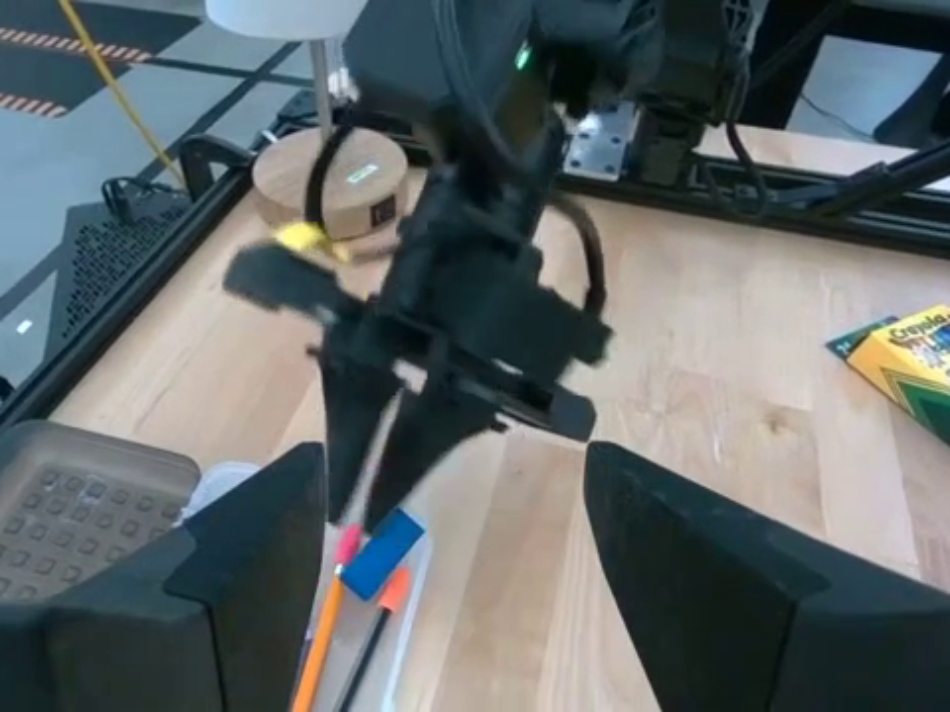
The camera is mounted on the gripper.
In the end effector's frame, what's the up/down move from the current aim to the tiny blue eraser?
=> 0.158 m down
